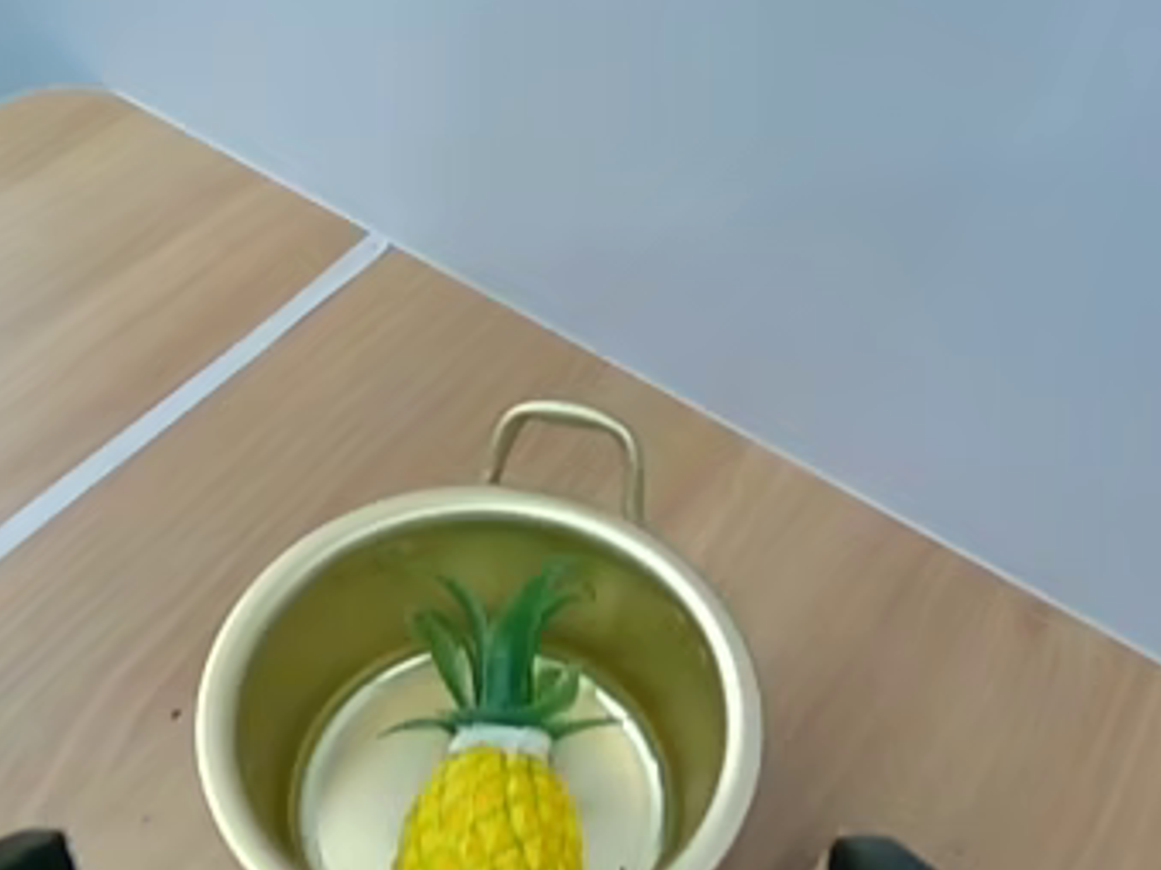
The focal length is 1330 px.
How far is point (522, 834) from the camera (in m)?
0.381
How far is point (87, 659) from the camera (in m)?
0.471
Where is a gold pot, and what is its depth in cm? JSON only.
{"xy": [309, 673], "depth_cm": 43.9}
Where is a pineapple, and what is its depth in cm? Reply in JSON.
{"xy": [484, 864], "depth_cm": 37.3}
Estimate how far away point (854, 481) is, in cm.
54.1
